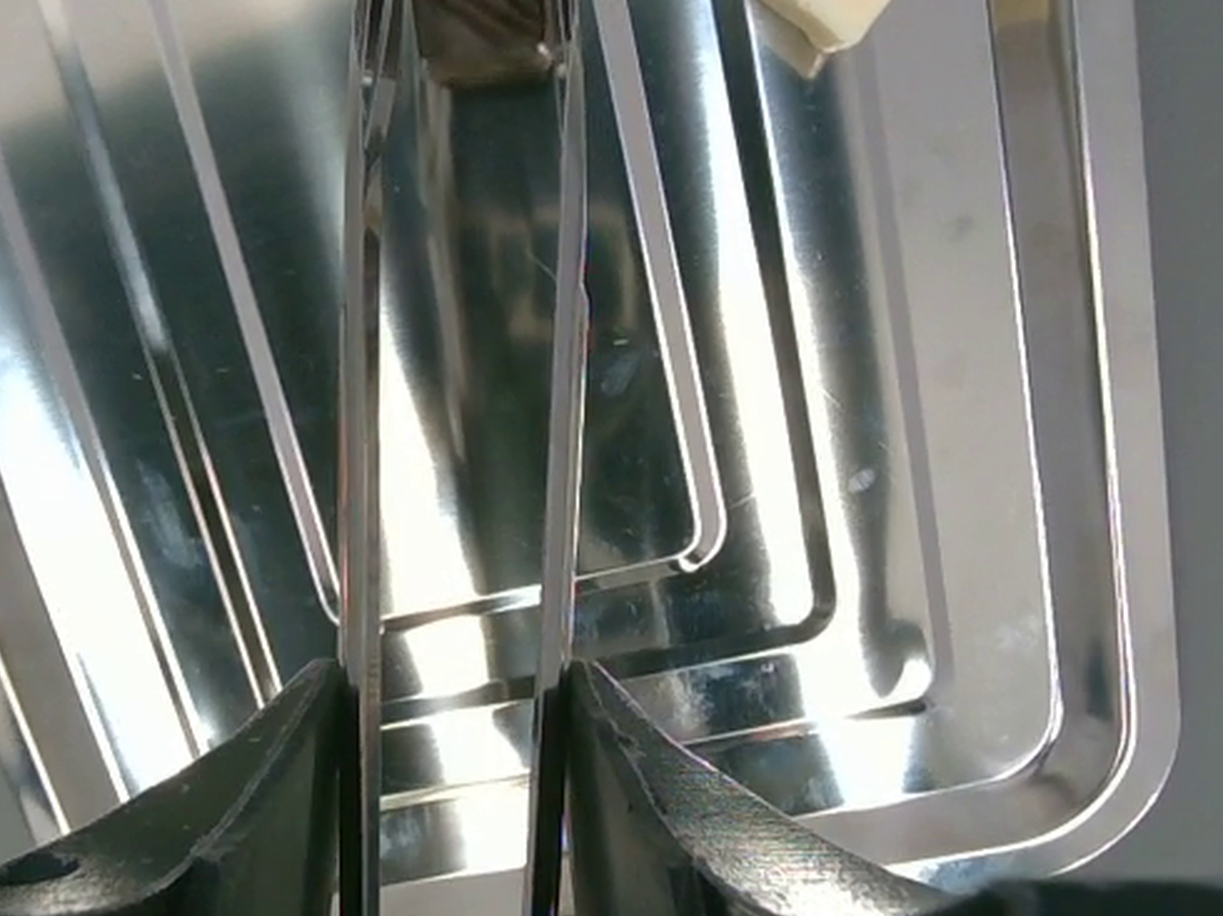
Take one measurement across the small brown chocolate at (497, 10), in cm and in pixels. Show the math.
Physical size ≈ 2.5 cm
Endpoints: (416, 14), (548, 8)
Size in pixels = sqrt((548 - 416)^2 + (14 - 8)^2) = 132 px
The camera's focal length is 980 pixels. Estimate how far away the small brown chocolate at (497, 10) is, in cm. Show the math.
Distance = focal length * physical size / size in pixels = 980 * 2.5 / 132 = 18.6 cm
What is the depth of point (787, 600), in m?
0.214
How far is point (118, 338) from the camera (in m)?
0.210
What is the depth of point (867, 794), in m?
0.225
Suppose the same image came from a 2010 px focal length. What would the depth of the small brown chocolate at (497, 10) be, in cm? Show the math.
Distance = focal length * physical size / size in pixels = 2010 * 2.5 / 132 = 38.1 cm
